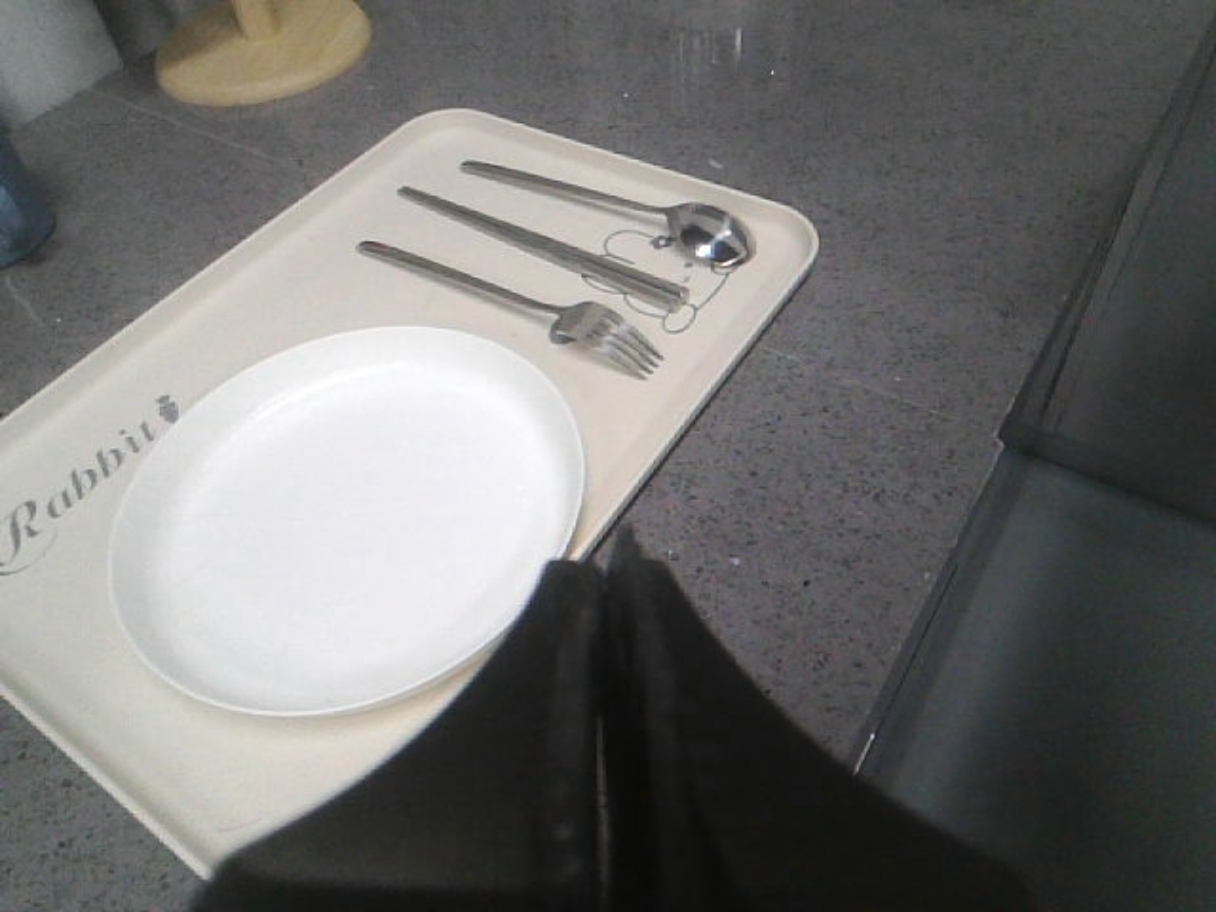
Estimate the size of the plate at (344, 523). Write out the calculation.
Actual size ≈ 18.0 cm
Opposite edges: (126, 632), (568, 411)
Size in the image = √((568 - 126)² + (632 - 411)²) = 494 px
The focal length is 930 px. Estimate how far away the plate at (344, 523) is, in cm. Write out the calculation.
Depth = focal length · actual size / size in the image = 930 · 18.0 / 494 = 33.9 cm
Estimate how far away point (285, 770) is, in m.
0.31
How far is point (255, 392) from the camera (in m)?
0.41
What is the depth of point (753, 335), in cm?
42.1
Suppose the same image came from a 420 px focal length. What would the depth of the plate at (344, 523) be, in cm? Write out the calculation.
Depth = focal length · actual size / size in the image = 420 · 18.0 / 494 = 15.3 cm
